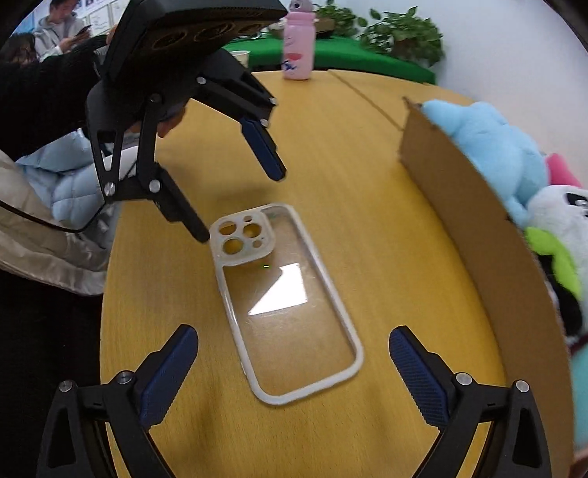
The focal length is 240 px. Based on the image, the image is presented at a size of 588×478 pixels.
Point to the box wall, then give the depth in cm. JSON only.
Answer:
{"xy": [473, 229], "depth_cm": 19.5}

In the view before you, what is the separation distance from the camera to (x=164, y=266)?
0.599 ft

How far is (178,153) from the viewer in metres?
0.297

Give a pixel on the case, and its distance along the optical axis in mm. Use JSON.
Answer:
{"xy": [289, 309], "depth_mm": 170}

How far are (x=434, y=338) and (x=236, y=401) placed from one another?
0.151 metres

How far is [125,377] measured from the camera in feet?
0.191

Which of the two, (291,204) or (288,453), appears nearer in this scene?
(288,453)

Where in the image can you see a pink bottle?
[298, 50]

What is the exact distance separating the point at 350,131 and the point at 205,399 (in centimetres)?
37.1

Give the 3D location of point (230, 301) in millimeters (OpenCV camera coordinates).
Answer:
(-47, 46, 170)

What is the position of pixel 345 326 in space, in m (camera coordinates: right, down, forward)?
(0.037, 0.061, 0.159)

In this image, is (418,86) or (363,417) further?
(418,86)

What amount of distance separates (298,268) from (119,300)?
15.7 centimetres

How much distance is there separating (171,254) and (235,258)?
6.0 cm

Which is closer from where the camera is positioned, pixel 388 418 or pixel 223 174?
pixel 388 418

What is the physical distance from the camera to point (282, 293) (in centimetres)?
17.7

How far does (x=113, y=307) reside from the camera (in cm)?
15.4

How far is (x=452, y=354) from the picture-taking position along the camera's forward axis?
0.462 feet

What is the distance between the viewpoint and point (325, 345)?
15.2 cm

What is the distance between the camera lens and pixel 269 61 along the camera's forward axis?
837 millimetres
